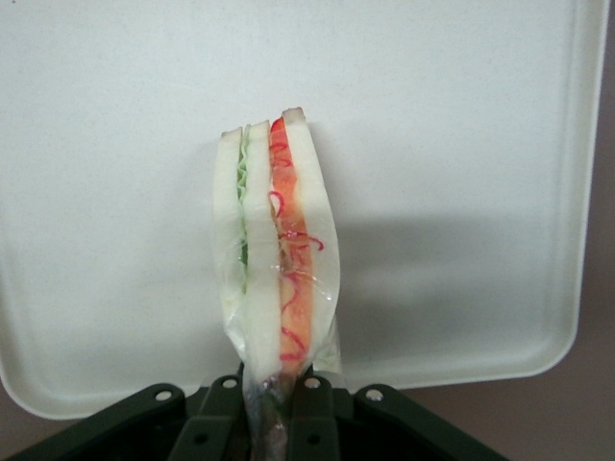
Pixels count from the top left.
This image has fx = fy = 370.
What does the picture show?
A black gripper holds a plastic-wrapped white-bread sandwich with green and orange-red fillings over a pale tray on a brownish surface.
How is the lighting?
The lighting is rather dim and soft, with a shadow falling to the right of the center.
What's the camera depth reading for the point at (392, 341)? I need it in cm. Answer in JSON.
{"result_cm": 25.7}
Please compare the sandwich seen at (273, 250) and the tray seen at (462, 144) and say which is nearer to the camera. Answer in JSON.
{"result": "sandwich"}
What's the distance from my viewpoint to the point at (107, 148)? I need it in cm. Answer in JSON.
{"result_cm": 22.0}
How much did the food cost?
Can't tell from the photo.
